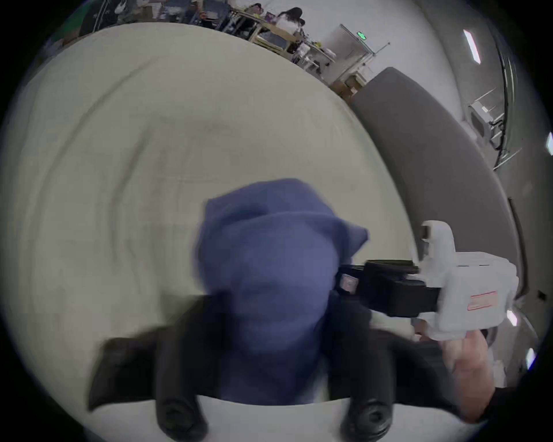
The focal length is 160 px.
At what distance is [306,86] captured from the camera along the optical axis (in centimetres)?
52.7

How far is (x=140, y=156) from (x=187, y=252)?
0.376 ft

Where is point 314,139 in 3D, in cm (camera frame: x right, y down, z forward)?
(8.3, -17.8, 32.2)

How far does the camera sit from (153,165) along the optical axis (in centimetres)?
12.9

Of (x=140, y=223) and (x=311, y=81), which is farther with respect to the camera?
(x=311, y=81)

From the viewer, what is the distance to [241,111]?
228 millimetres

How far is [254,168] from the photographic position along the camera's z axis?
199 millimetres

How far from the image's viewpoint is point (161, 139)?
141 mm

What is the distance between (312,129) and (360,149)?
10.87 inches

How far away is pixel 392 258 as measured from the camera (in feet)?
1.14

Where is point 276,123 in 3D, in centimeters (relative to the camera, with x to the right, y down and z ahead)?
(0.0, -18.2, 26.7)

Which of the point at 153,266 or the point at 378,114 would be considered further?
the point at 378,114

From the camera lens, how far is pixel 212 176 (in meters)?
0.16

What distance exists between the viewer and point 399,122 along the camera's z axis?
0.60m

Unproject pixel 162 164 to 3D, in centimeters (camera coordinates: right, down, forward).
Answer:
(-11.7, -5.9, 13.5)

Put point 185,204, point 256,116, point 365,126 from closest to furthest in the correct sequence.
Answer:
1. point 185,204
2. point 256,116
3. point 365,126

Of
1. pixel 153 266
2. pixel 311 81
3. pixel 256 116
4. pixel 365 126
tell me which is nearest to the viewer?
pixel 153 266

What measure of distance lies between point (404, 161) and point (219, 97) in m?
0.81

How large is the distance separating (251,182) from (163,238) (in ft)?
0.38

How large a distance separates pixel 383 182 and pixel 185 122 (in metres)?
0.64

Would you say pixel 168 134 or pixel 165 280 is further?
pixel 168 134

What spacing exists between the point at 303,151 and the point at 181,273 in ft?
0.87

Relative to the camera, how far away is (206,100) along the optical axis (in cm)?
19.7
